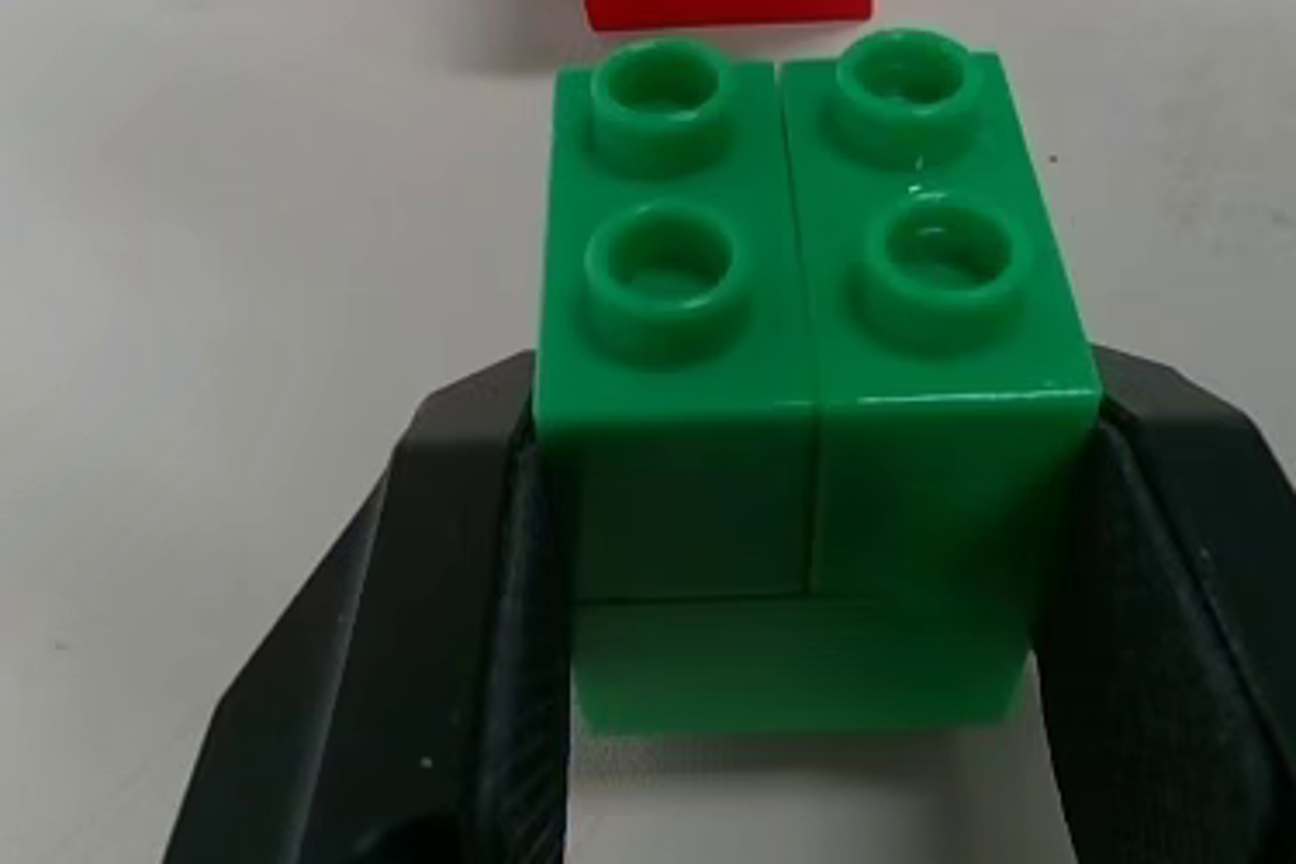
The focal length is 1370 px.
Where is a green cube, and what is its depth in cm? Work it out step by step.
Location: (793, 357)
Edge pixels: (536, 395), (1095, 372)
Apparent size = sqrt((1095 - 536)^2 + (395 - 372)^2) = 559 px
Physical size ≈ 3.1 cm
Depth = focal length * physical size / apparent size = 1370 * 3.1 / 559 = 7.6 cm
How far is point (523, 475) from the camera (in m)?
0.075
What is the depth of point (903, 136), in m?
0.086
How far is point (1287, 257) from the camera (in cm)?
11.6
